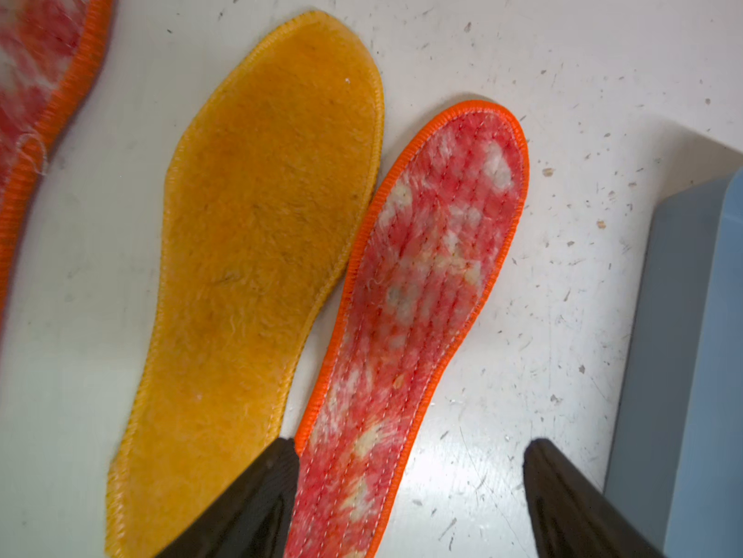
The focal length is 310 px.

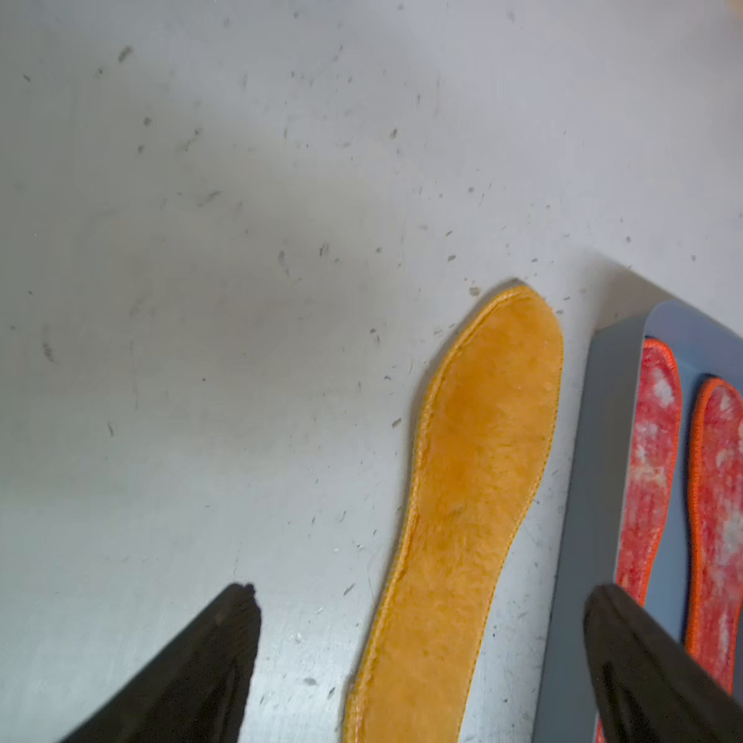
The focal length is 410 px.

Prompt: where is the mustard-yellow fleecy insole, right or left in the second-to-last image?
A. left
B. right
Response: A.

